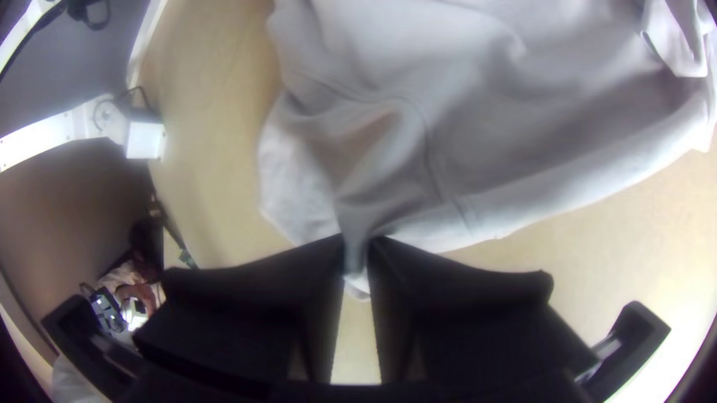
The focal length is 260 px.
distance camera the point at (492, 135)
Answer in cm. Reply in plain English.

Around 11.0 cm.

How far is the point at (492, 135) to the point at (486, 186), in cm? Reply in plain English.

Roughly 2.4 cm.

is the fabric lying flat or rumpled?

It's rumpled, with folds and a part pulled up toward the gripper.

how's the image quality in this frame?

It's soft and a bit blurry, with bright washed-out patches toward the right edge.

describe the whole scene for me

A dark two-fingered gripper at the bottom is at a piece of light grey fabric spread over a pale tan surface. On the left, past the edge of the surface, there's a white curved frame with a small boxy fitting, and some clutter lower down. The view is wide-angle with dark corners.

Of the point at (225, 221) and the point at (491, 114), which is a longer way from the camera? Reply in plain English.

The farther one is the point at (225, 221).

